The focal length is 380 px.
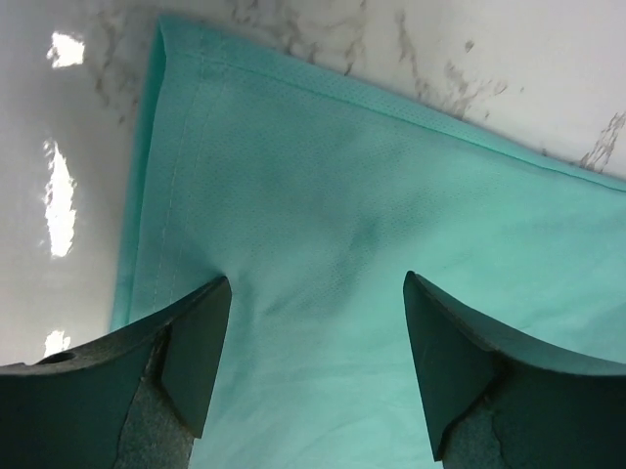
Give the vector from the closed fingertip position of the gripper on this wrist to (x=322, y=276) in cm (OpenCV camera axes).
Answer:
(0.3, -0.2, 1.4)

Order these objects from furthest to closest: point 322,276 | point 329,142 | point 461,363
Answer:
point 322,276, point 329,142, point 461,363

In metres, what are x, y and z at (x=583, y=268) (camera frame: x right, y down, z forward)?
(0.165, 0.020, 0.236)

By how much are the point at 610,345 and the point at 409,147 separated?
294mm

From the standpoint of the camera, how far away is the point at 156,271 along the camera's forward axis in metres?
0.135

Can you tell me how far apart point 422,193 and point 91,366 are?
0.135 m

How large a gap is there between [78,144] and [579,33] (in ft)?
0.617

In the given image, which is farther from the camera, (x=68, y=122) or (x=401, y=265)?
(x=401, y=265)

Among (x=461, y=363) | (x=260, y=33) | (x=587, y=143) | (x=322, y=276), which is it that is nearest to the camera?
(x=461, y=363)

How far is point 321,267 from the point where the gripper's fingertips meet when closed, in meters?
0.013

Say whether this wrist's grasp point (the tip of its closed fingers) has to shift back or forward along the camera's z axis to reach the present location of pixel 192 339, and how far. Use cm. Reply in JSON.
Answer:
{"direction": "back", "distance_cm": 4.2}

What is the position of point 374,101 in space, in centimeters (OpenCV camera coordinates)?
(2.0, -4.7, 13.4)

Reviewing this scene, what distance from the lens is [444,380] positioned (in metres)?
0.102

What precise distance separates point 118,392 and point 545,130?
7.53 inches

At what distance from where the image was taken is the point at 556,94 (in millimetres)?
165

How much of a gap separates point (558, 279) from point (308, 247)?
0.172 meters

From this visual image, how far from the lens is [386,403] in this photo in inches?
9.32

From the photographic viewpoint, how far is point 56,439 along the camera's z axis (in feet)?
0.186

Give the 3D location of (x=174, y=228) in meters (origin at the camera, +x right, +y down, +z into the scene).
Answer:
(-0.049, -0.003, 0.130)

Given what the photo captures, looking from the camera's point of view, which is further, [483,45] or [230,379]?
[230,379]

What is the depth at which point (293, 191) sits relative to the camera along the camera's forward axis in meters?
0.140

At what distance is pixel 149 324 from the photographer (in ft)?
0.310

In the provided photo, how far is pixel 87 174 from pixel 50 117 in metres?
0.018

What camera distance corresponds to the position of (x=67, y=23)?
0.307 ft

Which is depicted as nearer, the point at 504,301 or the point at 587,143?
the point at 587,143

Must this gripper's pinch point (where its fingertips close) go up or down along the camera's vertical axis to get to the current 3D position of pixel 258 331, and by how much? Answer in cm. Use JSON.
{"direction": "down", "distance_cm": 2.3}

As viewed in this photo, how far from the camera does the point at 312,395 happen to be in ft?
0.680
